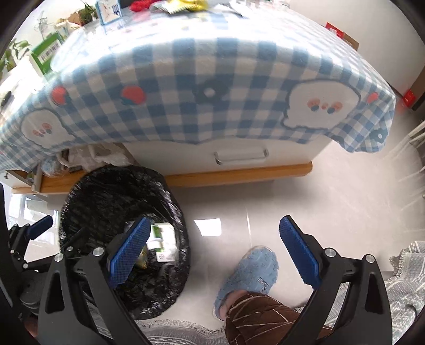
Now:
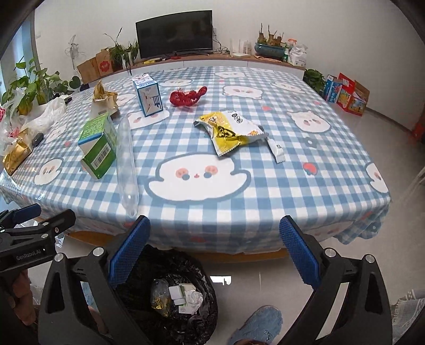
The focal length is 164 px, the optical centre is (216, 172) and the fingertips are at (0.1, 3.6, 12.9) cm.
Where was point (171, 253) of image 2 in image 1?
[130, 170]
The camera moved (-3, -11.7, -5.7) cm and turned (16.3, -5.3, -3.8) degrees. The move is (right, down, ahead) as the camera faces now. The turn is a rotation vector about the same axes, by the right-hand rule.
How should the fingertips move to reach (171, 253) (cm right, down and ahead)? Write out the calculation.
Match in image 1: (130, 170)
Lens distortion: too large to triangulate
Estimated depth: about 32.6 cm
Right of the camera: about -10.2 cm
Down from the camera: about 18.0 cm
Offset = (right, down, depth) - fingertips = (-10.2, 18.0, 32.6) - (0.1, 3.6, 12.9) = (-10.3, 14.4, 19.7) cm
If I closed now, would that point be between the fingertips? no
